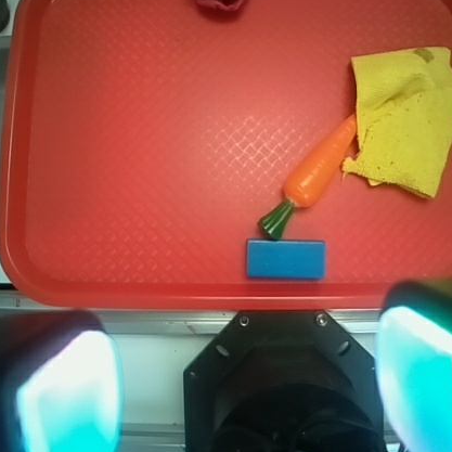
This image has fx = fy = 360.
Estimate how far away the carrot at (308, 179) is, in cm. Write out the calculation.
Physical size ≈ 11.8 cm
Edges: (271, 236), (353, 113)
Apparent size = sqrt((353 - 271)^2 + (236 - 113)^2) = 148 px
Distance = focal length * physical size / apparent size = 360 * 11.8 / 148 = 28.7 cm
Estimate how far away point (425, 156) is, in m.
0.280
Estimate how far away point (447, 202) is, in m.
0.297
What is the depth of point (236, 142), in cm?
29.5
